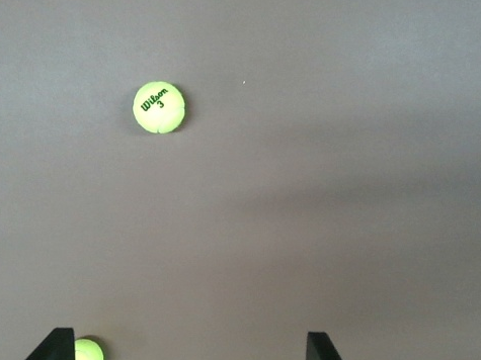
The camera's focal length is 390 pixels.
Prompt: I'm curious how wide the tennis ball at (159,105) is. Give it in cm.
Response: Approx. 6.7 centimeters

